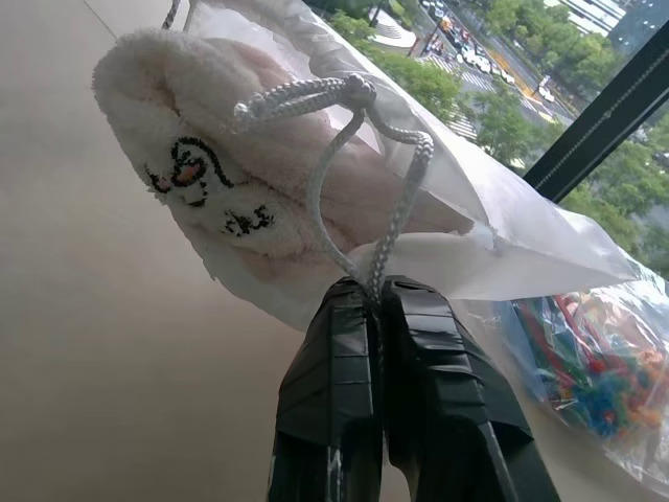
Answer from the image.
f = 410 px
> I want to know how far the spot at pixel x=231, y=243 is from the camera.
12.7 cm, roughly.
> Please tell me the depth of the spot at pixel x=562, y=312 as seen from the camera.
It's roughly 33.9 cm from the lens.
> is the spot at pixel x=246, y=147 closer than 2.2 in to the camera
Nope.
